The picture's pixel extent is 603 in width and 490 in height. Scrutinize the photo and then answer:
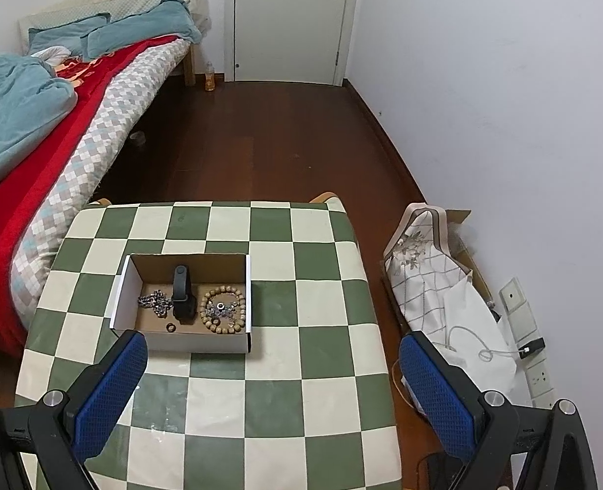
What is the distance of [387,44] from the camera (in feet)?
4.610

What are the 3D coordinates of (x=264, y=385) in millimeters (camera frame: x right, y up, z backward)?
(-46, -185, -367)

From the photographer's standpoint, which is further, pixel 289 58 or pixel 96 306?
pixel 289 58

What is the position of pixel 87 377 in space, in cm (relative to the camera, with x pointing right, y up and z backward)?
(-6.4, -4.1, -6.8)

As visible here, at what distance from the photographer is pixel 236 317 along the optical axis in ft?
1.381

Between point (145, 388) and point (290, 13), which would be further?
point (290, 13)

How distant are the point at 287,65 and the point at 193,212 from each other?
6.525ft

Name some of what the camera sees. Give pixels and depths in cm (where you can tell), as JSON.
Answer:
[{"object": "bed", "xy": [4, 157]}, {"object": "black watch band", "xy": [182, 296]}, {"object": "silver chain", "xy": [154, 301]}, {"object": "small dark ring", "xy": [170, 328]}, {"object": "white cardboard box", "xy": [122, 296], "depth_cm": 35.0}, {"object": "wooden bead bracelet", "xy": [223, 311]}]

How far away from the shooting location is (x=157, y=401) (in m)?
0.325

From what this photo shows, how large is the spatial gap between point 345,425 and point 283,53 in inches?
91.56

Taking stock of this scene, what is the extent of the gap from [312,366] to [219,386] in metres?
0.128

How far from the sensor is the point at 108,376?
0.072 metres

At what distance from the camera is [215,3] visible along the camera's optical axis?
1547 mm

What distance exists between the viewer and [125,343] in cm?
8.9

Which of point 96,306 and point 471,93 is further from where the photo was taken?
point 471,93

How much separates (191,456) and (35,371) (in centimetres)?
27.8

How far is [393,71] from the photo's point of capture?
1402 millimetres

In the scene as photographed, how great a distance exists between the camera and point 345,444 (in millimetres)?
326
